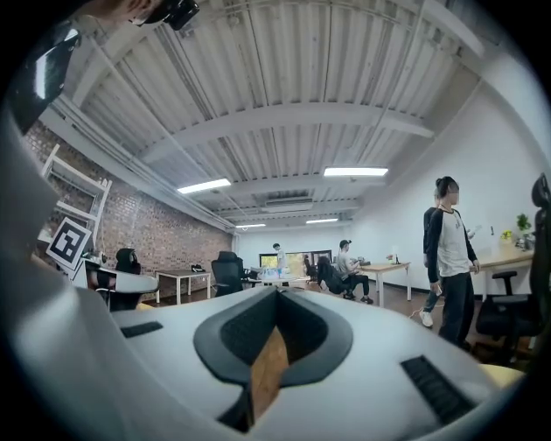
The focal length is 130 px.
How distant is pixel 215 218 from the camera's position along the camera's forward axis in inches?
165.26

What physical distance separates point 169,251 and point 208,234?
166.7 centimetres

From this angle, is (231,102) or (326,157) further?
(326,157)

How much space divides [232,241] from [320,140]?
491.7 centimetres

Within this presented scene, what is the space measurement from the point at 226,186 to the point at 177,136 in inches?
62.75

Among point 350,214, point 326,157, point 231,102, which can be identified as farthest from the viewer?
point 350,214

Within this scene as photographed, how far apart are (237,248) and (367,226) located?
4625mm

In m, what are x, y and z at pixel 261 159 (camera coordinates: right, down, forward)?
(-0.240, -1.072, 2.216)

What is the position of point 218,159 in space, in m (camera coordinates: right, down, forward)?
(-0.986, -1.046, 2.071)

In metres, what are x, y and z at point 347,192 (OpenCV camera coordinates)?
(2.106, -0.830, 3.558)

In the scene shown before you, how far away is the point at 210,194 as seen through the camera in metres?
3.059

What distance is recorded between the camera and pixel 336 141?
187.3 centimetres

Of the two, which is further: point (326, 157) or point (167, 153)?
point (326, 157)

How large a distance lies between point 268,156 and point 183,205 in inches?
91.85

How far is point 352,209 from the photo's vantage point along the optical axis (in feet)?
14.314

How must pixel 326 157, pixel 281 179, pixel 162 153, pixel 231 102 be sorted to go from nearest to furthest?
pixel 231 102, pixel 162 153, pixel 326 157, pixel 281 179

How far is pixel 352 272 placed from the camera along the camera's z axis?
2119mm

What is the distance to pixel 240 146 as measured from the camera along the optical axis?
1.879 meters

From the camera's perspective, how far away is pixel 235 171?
2.428 m

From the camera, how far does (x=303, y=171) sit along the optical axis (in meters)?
2.625

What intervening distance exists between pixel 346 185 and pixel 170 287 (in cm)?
499.2

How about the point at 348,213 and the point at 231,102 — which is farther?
the point at 348,213

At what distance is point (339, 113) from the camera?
1.228m
